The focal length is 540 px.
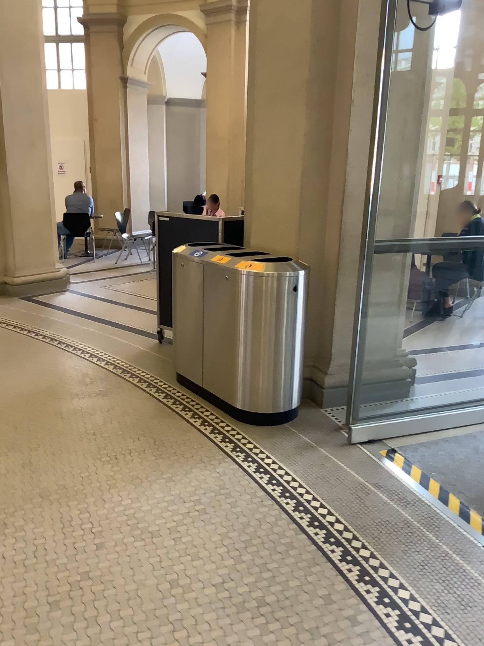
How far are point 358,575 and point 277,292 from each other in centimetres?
156

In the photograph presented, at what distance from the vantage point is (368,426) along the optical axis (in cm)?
335

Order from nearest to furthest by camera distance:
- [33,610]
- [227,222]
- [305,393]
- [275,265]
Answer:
[33,610] → [275,265] → [305,393] → [227,222]

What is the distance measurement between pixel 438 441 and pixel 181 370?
1829 millimetres

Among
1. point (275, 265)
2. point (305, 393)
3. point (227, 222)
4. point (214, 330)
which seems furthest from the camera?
point (227, 222)

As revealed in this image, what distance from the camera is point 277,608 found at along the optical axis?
1944mm

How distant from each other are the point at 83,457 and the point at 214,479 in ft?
2.47

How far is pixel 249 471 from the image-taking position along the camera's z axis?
284cm

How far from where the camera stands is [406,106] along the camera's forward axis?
11.1ft

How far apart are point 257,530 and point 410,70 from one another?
2.83m

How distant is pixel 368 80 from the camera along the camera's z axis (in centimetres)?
288

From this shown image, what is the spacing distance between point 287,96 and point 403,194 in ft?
3.26

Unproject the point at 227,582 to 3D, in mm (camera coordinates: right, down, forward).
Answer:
(-62, 1003, 2061)

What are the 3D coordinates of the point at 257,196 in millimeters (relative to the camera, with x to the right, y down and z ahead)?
(104, -912, 3949)

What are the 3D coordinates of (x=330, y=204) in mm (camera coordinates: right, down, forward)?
(570, -762, 3510)

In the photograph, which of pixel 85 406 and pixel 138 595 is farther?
pixel 85 406

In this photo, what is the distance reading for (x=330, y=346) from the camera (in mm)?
3637

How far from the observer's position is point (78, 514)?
2.45 meters

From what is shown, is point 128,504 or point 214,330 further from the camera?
point 214,330

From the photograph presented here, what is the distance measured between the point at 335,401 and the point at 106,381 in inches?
66.6

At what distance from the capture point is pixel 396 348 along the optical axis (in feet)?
13.1

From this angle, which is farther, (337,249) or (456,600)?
(337,249)

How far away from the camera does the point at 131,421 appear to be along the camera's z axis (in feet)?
11.1
